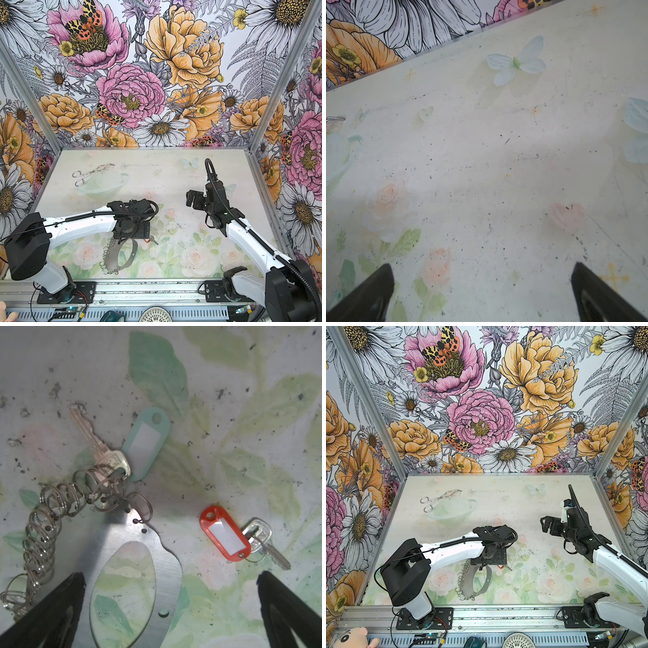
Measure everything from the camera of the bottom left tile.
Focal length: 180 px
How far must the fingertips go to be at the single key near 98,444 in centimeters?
9.1
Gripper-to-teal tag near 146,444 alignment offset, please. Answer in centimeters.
left: 1.6, up: 5.3
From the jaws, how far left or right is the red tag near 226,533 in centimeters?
right: 4.2
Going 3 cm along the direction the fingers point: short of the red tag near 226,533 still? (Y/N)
Y.
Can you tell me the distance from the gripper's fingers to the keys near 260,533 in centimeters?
8.4
